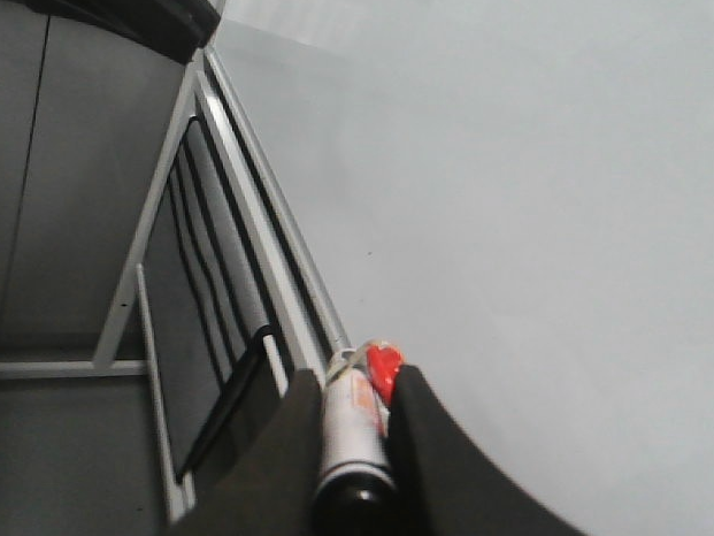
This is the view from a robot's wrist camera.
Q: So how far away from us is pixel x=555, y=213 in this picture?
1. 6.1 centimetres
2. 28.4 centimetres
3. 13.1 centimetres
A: 2.
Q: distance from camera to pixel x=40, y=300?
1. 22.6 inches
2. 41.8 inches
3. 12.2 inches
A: 2.
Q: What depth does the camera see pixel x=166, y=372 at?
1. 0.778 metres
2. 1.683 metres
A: 1.
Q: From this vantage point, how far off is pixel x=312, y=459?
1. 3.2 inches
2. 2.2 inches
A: 1.
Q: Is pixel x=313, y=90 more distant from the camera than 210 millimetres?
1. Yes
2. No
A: 1.
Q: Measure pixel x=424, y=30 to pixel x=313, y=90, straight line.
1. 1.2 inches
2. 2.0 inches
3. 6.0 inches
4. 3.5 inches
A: 3.
